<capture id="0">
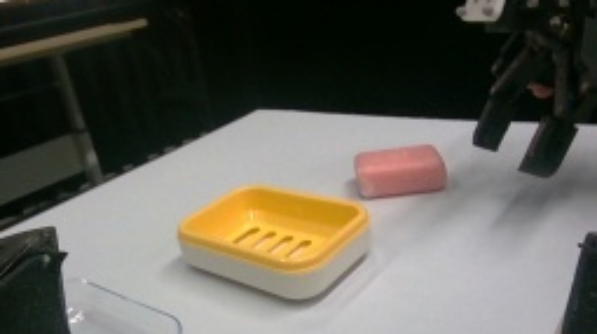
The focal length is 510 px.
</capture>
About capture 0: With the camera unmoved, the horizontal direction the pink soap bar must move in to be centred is left.
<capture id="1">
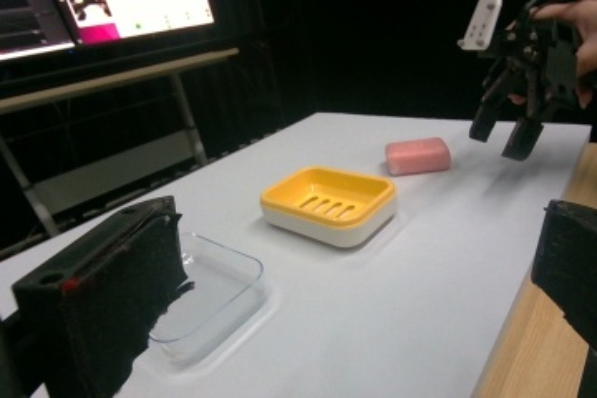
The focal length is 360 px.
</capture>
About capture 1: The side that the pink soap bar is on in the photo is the right.
